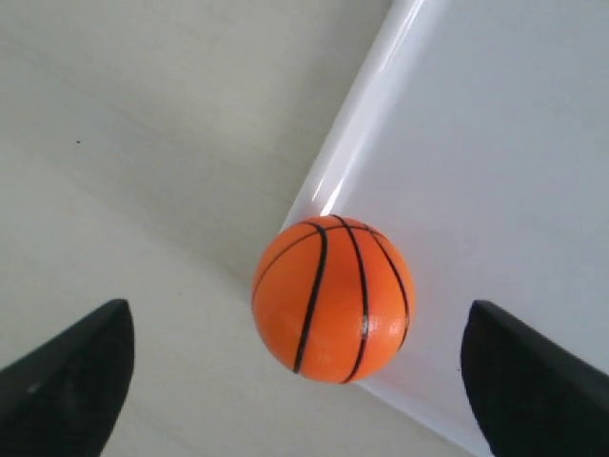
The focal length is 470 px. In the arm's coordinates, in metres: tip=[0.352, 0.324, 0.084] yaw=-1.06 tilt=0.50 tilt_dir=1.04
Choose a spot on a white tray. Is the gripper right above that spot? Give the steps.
White tray: pixel (466, 147)
Going straight down, the gripper lands at: (322, 318)
Offset right in the picture ≈ 0.048 m
Offset up in the picture ≈ 0.065 m
Picture right, in the arm's axes = (cos(yaw), sin(yaw)) = (cos(-1.06), sin(-1.06)) = (0.489, -0.872)
Picture up, in the arm's axes = (-sin(yaw), cos(yaw)) = (0.872, 0.489)
Move = offset right × picture right + offset up × picture up = 0.048 × (0.489, -0.872) + 0.065 × (0.872, 0.489) = (0.080, -0.010) m
Target = tip + move = (0.352, 0.324) + (0.080, -0.010) = (0.432, 0.314) m
Length of the move = √(0.080² + (-0.010)²) = 0.081 m
Lined up (within 0.02 m)? 0.081 ≥ 0.02, so no
